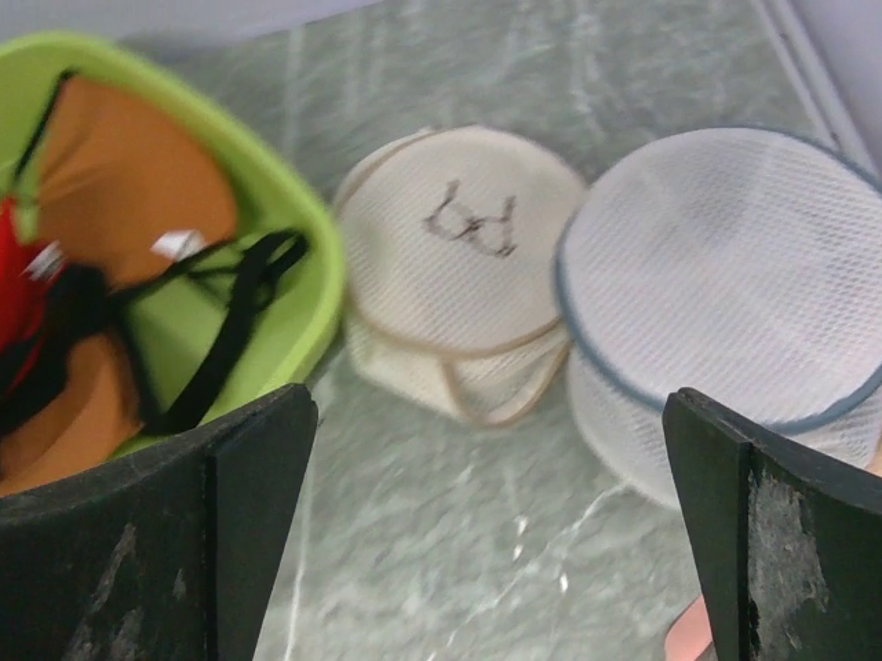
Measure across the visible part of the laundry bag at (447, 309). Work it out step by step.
Actual size ≈ 18.1 cm
Edges: (436, 410), (467, 127)
Size in the image = sqrt((467 - 436)^2 + (410 - 127)^2) = 285 px
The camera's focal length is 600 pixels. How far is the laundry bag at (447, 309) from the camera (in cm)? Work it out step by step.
Distance from the camera = focal length * actual size / size in the image = 600 * 18.1 / 285 = 38.1 cm
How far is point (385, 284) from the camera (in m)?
0.350
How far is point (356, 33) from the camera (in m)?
0.438
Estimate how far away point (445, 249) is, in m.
0.361
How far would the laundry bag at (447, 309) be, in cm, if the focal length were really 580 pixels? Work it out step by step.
Distance from the camera = focal length * actual size / size in the image = 580 * 18.1 / 285 = 36.8 cm
